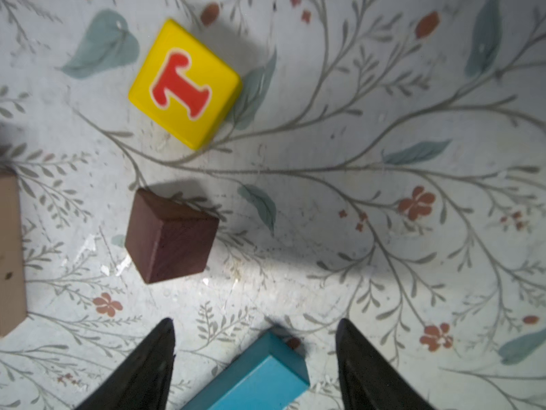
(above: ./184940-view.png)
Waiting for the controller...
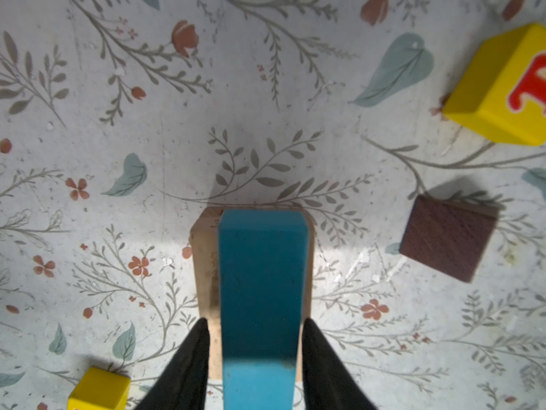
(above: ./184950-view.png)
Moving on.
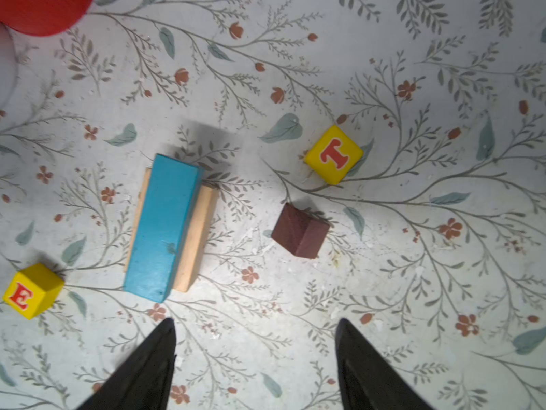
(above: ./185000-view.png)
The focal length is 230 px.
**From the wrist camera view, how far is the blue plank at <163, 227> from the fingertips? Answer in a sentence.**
The blue plank at <163, 227> is located 8.7 cm from the end effector's fingertips.

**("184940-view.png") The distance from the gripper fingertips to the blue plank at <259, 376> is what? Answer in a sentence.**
The separation between the fingertips and the blue plank at <259, 376> measures 3.9 cm.

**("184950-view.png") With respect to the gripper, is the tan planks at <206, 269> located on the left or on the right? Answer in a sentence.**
Relative to the gripper, the tan planks at <206, 269> is on the left.

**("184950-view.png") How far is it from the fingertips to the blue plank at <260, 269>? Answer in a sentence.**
The gap between the jaw tips and the blue plank at <260, 269> is about 3.3 cm.

